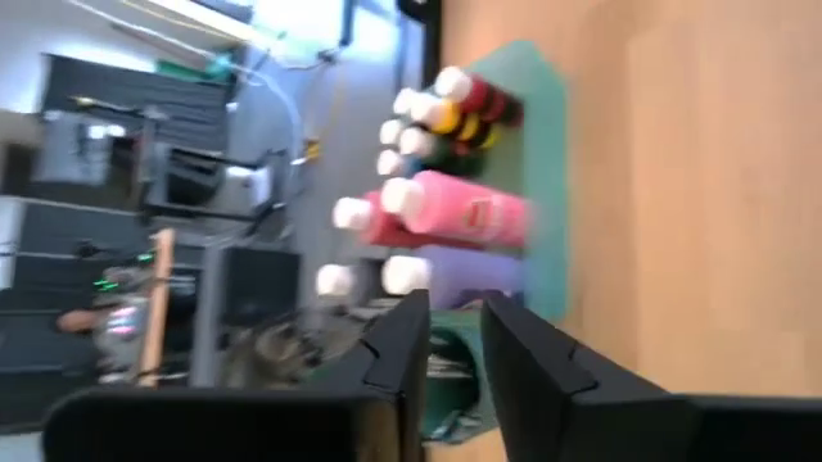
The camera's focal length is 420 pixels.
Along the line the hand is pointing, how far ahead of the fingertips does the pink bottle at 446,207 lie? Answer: I'd say 205 mm.
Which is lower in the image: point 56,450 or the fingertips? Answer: Point 56,450 is lower in the image.
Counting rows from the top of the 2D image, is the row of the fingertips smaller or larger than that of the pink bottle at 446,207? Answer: The row number is larger for the fingertips.
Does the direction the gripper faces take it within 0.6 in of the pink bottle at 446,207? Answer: No.
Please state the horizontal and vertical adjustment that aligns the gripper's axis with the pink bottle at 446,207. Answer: Shift 13 mm right and 32 mm down.
